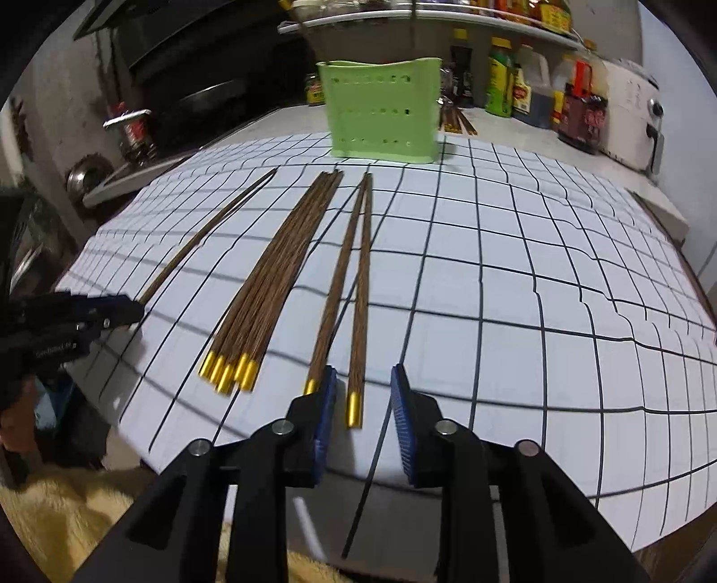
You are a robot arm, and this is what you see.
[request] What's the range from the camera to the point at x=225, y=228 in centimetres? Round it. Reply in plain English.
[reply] The point at x=225, y=228 appears at a camera distance of 24 cm.
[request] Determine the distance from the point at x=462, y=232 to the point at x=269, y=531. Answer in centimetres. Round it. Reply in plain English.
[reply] The direct distance between the point at x=462, y=232 and the point at x=269, y=531 works out to 22 cm.
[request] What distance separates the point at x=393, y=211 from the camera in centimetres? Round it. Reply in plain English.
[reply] The point at x=393, y=211 appears at a camera distance of 23 cm.
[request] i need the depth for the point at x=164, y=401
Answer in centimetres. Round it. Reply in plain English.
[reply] The camera is separated from the point at x=164, y=401 by 13 cm.
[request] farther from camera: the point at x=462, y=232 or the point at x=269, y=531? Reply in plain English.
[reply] Of the pair the point at x=462, y=232 and the point at x=269, y=531, the one farther out is the point at x=462, y=232.
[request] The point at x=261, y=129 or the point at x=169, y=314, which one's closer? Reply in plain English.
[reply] Looking at the point at x=169, y=314 and the point at x=261, y=129, the camera sits closer to the point at x=169, y=314.
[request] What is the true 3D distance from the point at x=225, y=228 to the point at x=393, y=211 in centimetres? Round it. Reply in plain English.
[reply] The distance of the point at x=225, y=228 from the point at x=393, y=211 is about 16 cm.
